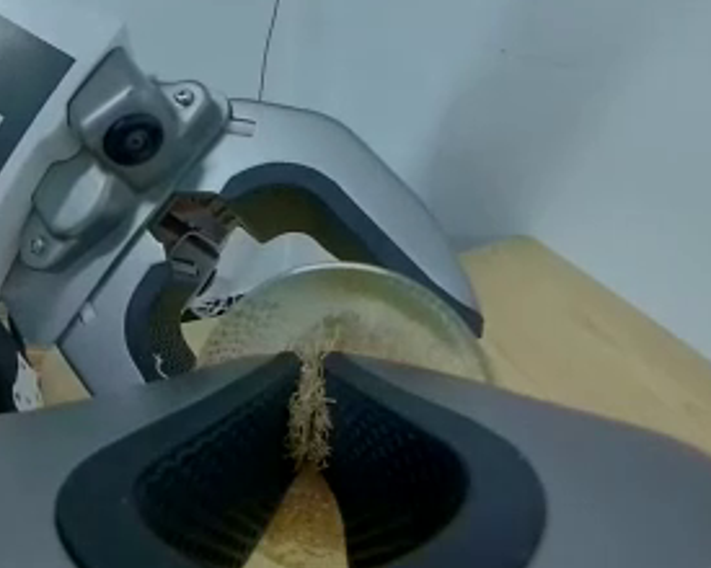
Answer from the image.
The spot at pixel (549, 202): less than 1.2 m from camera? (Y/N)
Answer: Y
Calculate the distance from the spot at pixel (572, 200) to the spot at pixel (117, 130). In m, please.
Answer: 0.539 m
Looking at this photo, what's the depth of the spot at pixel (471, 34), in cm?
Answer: 51.8 cm
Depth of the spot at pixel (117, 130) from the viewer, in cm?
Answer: 8.8 cm
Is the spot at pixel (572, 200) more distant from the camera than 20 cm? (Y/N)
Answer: Y
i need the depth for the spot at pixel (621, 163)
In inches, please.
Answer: 16.1 in
